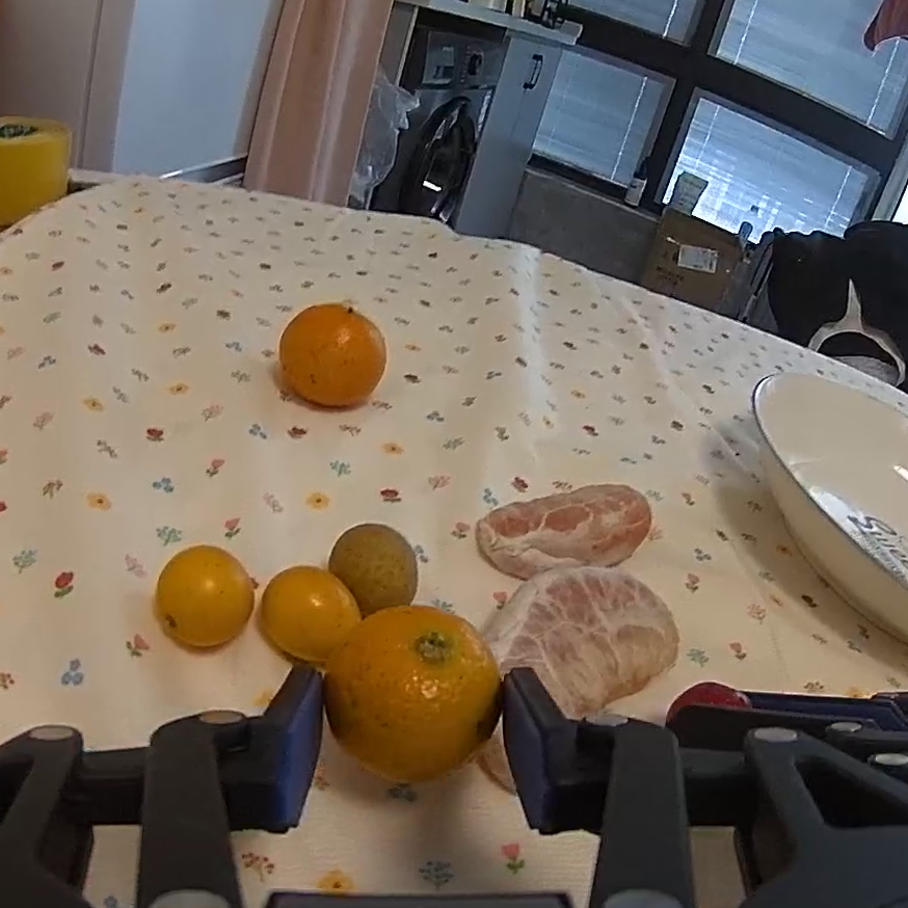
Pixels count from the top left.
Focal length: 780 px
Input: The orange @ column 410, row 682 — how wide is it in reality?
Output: I'd estimate 0.032 m.
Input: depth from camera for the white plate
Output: Depth: 0.364 m.
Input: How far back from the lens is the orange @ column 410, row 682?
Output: Roughly 0.137 m.
